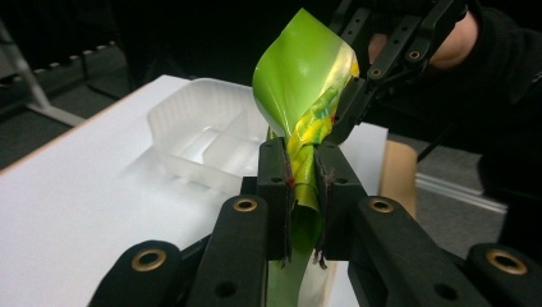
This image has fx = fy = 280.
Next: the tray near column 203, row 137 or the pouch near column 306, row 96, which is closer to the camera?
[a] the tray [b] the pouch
b
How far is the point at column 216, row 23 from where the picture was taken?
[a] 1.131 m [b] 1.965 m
a
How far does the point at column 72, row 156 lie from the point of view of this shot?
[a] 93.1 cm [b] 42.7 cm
b
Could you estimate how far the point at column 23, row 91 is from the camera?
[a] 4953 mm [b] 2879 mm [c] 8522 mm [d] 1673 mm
d
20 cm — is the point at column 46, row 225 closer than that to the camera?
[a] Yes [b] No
b
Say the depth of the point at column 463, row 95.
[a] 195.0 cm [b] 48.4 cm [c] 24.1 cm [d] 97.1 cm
c
